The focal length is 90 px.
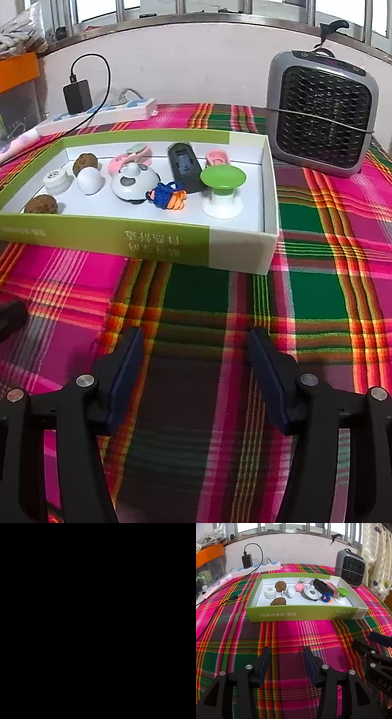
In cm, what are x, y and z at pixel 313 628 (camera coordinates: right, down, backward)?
(3.2, 1.3, -15.2)

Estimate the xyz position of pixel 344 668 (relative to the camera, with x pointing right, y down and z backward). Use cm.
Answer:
(7.5, 6.7, -10.7)

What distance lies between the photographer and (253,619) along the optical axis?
0.148 metres

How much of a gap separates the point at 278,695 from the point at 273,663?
0.043m

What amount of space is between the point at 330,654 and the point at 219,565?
62.7 centimetres

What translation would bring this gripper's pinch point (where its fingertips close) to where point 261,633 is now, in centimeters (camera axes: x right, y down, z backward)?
(-4.2, -2.1, -1.2)

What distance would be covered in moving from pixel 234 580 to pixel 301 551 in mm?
409

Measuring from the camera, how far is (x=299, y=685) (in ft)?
0.307

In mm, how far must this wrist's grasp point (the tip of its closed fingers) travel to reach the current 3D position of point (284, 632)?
28

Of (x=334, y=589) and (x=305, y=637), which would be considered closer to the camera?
(x=305, y=637)

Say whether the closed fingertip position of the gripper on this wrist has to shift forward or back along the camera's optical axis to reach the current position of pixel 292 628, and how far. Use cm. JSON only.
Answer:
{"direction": "forward", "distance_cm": 2.2}

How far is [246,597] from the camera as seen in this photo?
20.4 centimetres

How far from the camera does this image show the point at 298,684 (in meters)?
0.094

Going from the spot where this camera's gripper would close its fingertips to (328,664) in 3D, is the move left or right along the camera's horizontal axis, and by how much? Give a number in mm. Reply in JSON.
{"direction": "right", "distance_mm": 59}

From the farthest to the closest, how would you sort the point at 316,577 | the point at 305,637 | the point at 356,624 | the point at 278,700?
the point at 316,577 → the point at 356,624 → the point at 305,637 → the point at 278,700

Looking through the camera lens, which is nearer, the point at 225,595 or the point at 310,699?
the point at 310,699

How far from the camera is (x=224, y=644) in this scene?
121 millimetres

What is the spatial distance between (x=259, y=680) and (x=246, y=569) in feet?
1.415

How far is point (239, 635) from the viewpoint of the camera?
13.5 cm

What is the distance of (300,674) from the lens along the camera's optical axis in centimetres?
10.3

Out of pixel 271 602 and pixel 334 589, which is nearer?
pixel 271 602

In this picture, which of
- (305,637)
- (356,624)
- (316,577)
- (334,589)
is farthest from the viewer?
(316,577)

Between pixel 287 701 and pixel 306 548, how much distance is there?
0.640 metres

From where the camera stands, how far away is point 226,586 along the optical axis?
26.7cm

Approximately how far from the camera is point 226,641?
0.125 metres

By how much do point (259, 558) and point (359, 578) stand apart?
516 millimetres

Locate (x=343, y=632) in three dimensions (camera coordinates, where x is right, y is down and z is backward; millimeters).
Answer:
(90, 20, -149)
